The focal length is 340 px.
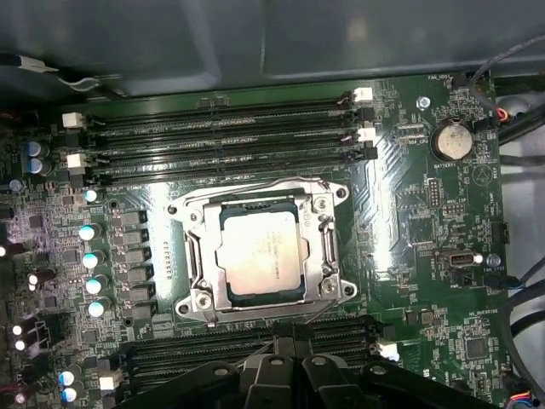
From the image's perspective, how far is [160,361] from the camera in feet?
0.62

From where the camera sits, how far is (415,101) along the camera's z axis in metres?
0.19

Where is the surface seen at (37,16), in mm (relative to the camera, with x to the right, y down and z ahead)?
(-77, -63, 109)

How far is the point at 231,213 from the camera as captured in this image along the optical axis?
18.4cm

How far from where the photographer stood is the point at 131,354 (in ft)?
0.60

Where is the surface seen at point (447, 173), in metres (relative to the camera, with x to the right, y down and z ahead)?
(0.102, -0.021, 0.195)

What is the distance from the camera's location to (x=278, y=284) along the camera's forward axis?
18.5 cm

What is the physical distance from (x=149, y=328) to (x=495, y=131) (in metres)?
0.23

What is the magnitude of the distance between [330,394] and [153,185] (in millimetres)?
141

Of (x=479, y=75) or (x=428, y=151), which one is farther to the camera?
(x=428, y=151)

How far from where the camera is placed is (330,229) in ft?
0.61

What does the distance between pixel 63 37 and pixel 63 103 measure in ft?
0.23

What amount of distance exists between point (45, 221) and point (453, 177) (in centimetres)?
23.3

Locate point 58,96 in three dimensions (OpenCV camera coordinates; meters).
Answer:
(-0.112, -0.059, 0.174)

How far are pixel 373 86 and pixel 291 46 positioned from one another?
0.07m

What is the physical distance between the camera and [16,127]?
18.3cm

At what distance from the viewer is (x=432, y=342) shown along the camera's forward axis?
0.653ft

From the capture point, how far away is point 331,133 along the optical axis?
188 millimetres

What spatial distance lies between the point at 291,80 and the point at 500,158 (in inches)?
5.49

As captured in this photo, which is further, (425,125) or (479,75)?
(425,125)
